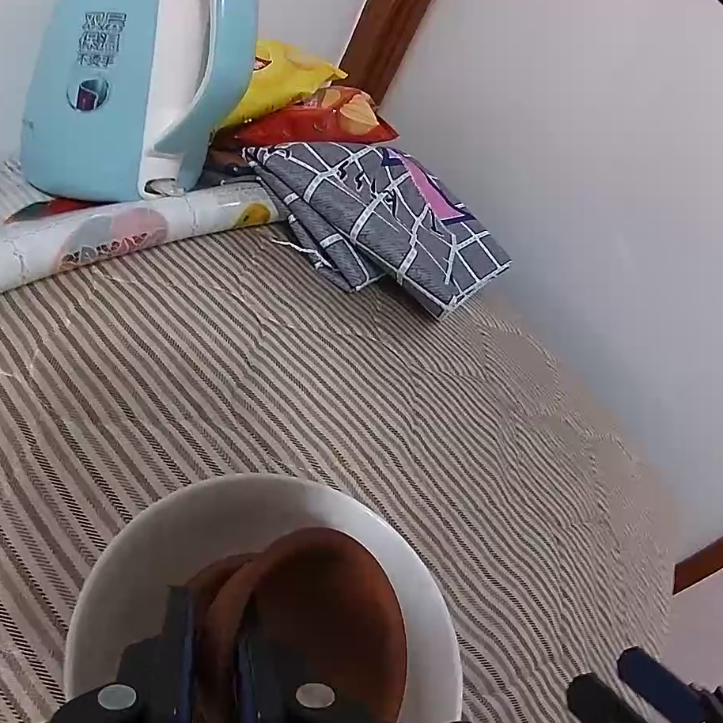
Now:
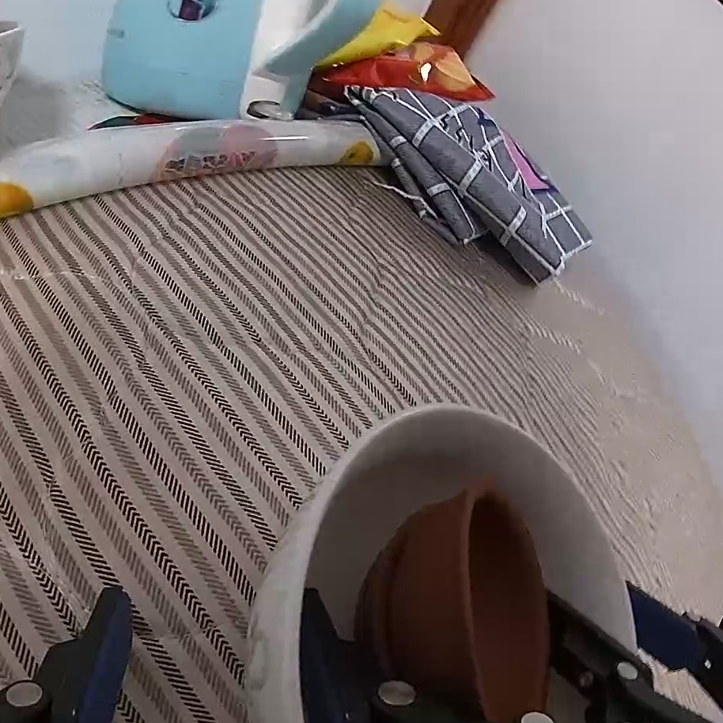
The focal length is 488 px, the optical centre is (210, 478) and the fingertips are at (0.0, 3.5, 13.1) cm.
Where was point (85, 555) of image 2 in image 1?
out of view
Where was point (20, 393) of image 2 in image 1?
out of view
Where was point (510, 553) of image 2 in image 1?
[334, 588]
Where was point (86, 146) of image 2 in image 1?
out of view
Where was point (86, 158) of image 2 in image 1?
out of view
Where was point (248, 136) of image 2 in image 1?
[138, 220]
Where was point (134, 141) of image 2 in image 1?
[34, 241]
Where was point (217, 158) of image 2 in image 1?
[109, 245]
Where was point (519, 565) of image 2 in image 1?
[346, 598]
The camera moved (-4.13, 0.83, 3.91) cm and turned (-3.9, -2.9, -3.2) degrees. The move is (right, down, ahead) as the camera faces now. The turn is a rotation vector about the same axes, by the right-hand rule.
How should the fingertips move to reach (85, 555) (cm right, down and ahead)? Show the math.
Match in image 1: out of view, so can't triangulate
Depth ≈ 13.1 cm
Right of the camera = (x − centre x) × depth / focal length = (85 − 210) × 13.1 / 488 = -3.4 cm
Down from the camera = (y − centre y) × depth / focal length = (555 − 478) × 13.1 / 488 = 2.1 cm
Offset = (right, down, depth) − fingertips = (-3.4, 2.1, 13.1) − (0.0, 3.5, 13.1) = (-3.4, -1.4, 0.0) cm
Between the fingers? maybe
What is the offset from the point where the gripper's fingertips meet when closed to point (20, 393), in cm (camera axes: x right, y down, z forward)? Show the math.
Match in image 1: out of view, so can't triangulate
Depth ≈ 14.7 cm
Right of the camera ≈ -6.1 cm
Down from the camera ≈ -2.7 cm
Offset = (right, down, depth) − fingertips = (-6.1, -2.7, 14.7) − (0.0, 3.5, 13.1) = (-6.1, -6.2, 1.6) cm
Between the fingers? no
